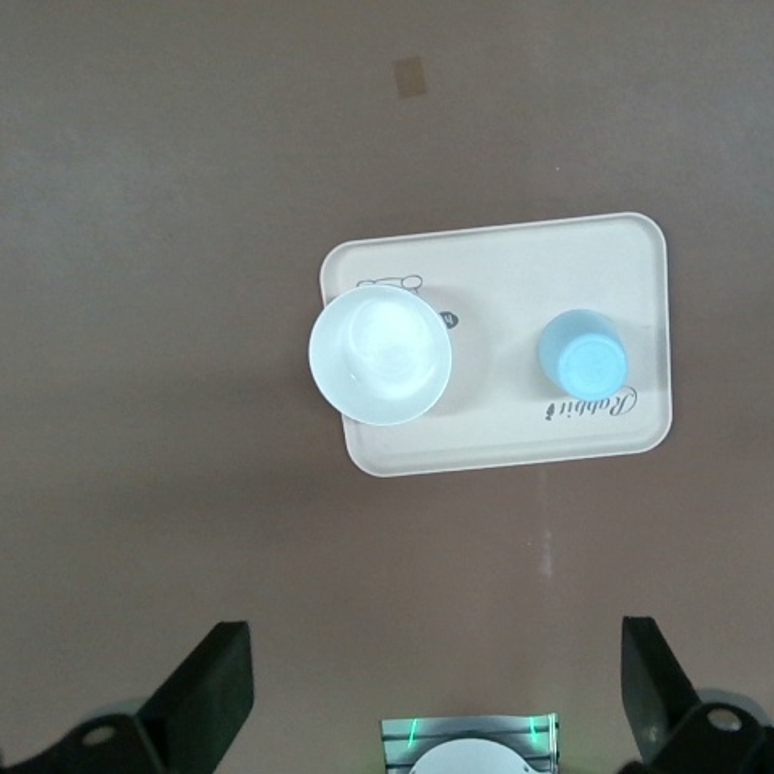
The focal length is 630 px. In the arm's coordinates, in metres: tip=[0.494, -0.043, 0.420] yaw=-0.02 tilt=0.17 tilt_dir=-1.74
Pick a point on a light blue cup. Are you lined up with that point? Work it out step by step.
Light blue cup: pixel (582, 358)
Going straight down, the gripper lands at: (478, 343)
Offset right in the image ~ 0.083 m
Offset up in the image ~ 0.003 m
Image right, in the arm's axes = (cos(yaw), sin(yaw)) = (cos(-0.02), sin(-0.02)) = (1.000, -0.020)
Image up, in the arm's axes = (-sin(yaw), cos(yaw)) = (0.020, 1.000)
Move = offset right * image right + offset up * image up = 0.083 * (1.000, -0.020) + 0.003 * (0.020, 1.000) = (0.083, 0.001) m
New position = tip + move = (0.494, -0.043) + (0.083, 0.001) = (0.577, -0.042) m
Length of the move = sqrt(0.083**2 + 0.001**2) = 0.083 m
Lined up (within 0.02 m)? 0.083 >= 0.02, so no
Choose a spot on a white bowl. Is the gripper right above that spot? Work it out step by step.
White bowl: pixel (379, 342)
Going straight down, the gripper lands at: (478, 343)
Offset right in the image ~ -0.088 m
Offset up in the image ~ 0.005 m
Image right, in the arm's axes = (cos(yaw), sin(yaw)) = (cos(-0.02), sin(-0.02)) = (1.000, -0.020)
Image up, in the arm's axes = (-sin(yaw), cos(yaw)) = (0.020, 1.000)
Move = offset right * image right + offset up * image up = -0.088 * (1.000, -0.020) + 0.005 * (0.020, 1.000) = (-0.088, 0.007) m
New position = tip + move = (0.494, -0.043) + (-0.088, 0.007) = (0.406, -0.036) m
Length of the move = sqrt((-0.088)**2 + 0.007**2) = 0.088 m
Lined up (within 0.02 m)? 0.088 >= 0.02, so no
